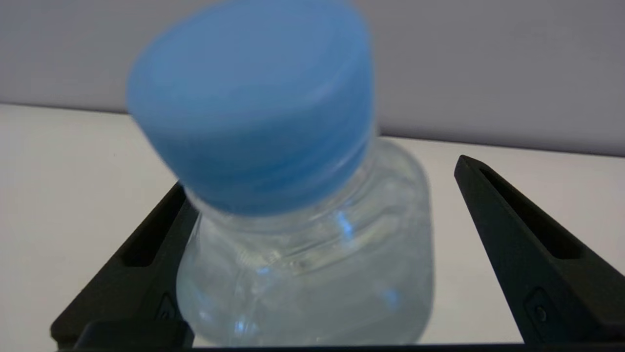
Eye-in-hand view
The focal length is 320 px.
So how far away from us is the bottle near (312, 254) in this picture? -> The estimated depth of the bottle near (312, 254) from the camera is 0.198 meters.
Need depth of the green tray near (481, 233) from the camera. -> I can't find the green tray in this picture.
